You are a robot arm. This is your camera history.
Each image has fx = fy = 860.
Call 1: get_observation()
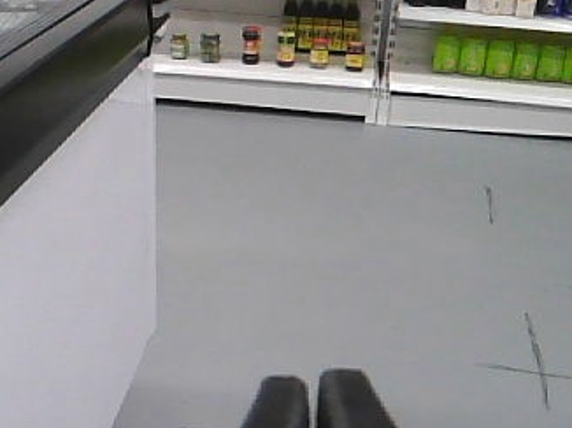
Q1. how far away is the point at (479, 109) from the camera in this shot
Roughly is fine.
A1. About 3.2 m

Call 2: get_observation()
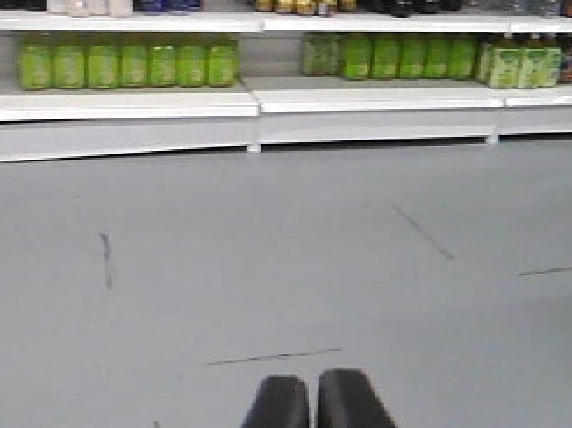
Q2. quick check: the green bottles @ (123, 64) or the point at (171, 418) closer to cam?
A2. The point at (171, 418)

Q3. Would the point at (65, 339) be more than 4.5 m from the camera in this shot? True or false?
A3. False

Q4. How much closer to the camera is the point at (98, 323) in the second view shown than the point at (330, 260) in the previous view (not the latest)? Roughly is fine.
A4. 0.3 m

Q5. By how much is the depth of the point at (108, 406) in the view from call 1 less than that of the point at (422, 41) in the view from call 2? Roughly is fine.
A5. 2.1 m

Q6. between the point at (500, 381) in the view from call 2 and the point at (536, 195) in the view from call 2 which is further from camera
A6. The point at (536, 195) in the view from call 2

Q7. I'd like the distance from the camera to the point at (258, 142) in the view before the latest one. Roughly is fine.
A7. About 3.0 m

